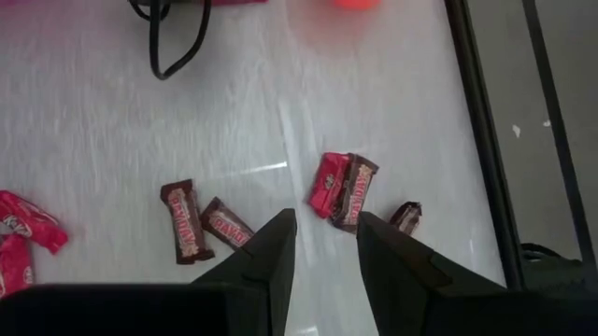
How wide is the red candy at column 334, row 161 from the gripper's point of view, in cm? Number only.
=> 3.1
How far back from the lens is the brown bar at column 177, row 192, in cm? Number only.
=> 34.3
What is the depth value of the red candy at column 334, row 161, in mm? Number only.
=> 377
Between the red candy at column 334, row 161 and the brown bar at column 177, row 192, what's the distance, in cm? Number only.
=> 18.9
